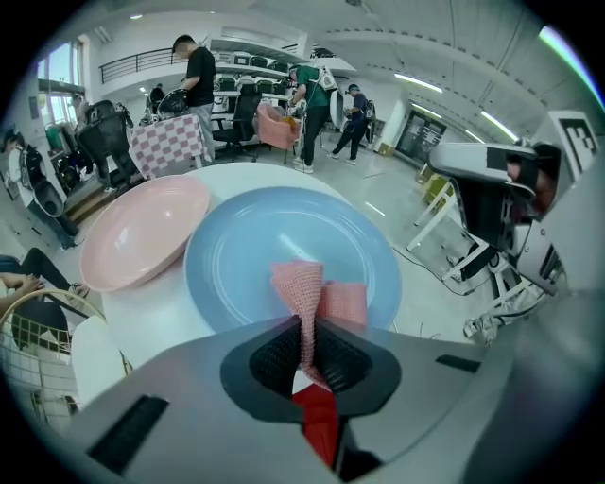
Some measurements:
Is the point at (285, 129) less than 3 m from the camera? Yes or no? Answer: yes
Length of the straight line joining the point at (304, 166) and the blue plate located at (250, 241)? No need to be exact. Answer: 2.0 m
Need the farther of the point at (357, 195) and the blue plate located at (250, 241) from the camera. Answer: the point at (357, 195)
